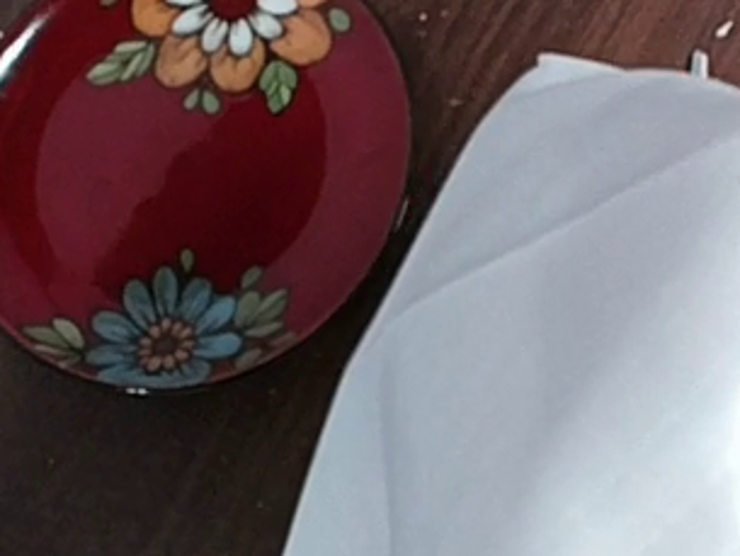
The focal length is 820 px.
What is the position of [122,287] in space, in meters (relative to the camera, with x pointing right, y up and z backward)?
(-0.079, -0.003, -0.254)

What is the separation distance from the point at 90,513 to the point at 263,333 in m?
0.083

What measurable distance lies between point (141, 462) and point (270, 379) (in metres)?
0.050

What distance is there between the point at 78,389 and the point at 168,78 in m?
0.108

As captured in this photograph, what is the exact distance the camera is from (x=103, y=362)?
0.240 meters

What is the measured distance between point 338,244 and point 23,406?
0.390 ft

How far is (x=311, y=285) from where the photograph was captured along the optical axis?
24.6 centimetres

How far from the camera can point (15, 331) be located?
241 millimetres

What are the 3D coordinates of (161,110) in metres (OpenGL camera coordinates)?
(-0.070, 0.057, -0.267)

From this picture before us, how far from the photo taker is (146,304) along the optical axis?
25.2 cm

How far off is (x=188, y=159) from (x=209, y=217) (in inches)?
0.87

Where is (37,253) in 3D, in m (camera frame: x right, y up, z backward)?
(-0.109, 0.009, -0.255)

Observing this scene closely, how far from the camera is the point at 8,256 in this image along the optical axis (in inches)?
9.87

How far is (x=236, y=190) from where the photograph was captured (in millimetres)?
260

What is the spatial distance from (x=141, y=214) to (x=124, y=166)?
0.019 meters

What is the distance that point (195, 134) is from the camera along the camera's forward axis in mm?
265

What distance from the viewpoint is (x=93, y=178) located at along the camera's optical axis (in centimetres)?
26.3

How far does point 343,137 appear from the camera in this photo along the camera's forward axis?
260 mm
